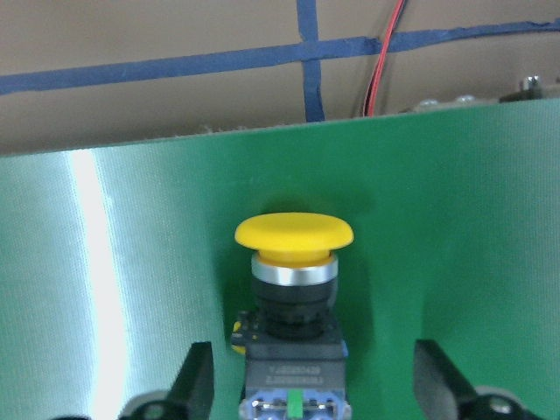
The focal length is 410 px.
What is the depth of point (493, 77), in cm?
22.1
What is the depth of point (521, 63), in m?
0.220
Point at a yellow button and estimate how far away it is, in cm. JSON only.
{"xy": [289, 240], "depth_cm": 13.8}
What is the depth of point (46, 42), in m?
0.220
